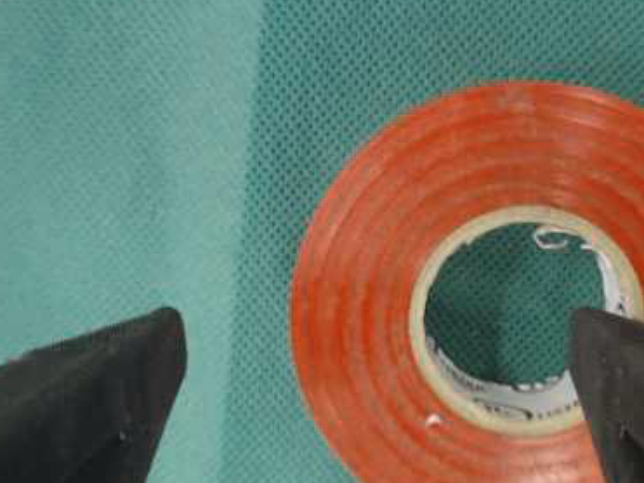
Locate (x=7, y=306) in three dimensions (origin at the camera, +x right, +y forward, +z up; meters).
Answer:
(-0.054, 0.197, -0.011)

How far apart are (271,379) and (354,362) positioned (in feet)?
0.079

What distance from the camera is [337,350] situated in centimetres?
17.7

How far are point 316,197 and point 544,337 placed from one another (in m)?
0.046

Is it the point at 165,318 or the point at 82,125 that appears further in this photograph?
the point at 82,125

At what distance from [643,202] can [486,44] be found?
0.038 meters

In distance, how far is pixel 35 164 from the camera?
0.635 ft

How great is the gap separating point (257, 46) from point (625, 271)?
70 mm

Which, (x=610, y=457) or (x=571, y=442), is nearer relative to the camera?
(x=610, y=457)

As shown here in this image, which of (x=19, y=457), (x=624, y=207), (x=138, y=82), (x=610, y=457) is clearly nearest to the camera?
(x=19, y=457)

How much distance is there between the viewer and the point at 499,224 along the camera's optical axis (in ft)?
0.568

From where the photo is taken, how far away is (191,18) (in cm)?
18.8

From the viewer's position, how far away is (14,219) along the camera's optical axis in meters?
0.195

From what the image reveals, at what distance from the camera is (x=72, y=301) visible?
0.196 metres

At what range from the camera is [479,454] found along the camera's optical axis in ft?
0.587

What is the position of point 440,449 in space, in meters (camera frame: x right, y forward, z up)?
(0.019, 0.179, -0.033)

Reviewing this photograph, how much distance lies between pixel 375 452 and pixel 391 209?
4.0cm

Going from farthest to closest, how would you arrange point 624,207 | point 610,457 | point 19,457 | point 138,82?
point 138,82, point 624,207, point 610,457, point 19,457

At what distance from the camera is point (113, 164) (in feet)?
0.632

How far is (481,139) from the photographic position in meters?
0.171

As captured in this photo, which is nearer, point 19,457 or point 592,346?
point 19,457

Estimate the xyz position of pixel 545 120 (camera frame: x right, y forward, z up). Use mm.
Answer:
(34, 171, 18)

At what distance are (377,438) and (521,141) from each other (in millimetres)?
52
